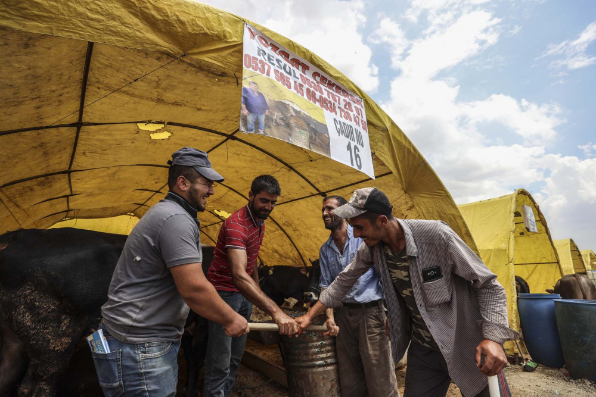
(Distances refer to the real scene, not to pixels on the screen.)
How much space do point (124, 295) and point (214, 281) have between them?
130cm

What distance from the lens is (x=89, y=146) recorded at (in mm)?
3619

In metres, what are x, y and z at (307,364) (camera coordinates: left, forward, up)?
(-0.10, 3.29, -1.65)

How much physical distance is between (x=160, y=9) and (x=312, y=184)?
304cm

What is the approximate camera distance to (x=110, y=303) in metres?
1.76

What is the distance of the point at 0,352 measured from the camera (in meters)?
3.05

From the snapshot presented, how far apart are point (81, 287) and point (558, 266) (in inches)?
470

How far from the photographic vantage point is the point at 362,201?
211 cm

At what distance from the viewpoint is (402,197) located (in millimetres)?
4465

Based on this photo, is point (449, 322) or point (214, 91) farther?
point (214, 91)

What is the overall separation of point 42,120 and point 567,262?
642 inches

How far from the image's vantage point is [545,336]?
5902mm

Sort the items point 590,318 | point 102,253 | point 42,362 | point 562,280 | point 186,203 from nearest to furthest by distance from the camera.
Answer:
point 186,203 < point 42,362 < point 102,253 < point 590,318 < point 562,280

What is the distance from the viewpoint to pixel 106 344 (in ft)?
5.63

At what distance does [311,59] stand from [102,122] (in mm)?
2118

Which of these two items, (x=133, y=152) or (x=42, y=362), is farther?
(x=133, y=152)

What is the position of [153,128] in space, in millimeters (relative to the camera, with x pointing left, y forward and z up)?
(1568, 3602, 763)

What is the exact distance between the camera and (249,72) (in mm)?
2621

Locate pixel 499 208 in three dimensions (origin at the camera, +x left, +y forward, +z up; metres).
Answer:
(-5.05, 8.30, -0.24)

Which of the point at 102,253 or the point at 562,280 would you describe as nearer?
the point at 102,253

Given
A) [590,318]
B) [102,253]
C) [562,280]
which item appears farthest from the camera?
[562,280]

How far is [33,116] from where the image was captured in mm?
2719

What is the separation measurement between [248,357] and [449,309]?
3.52 metres
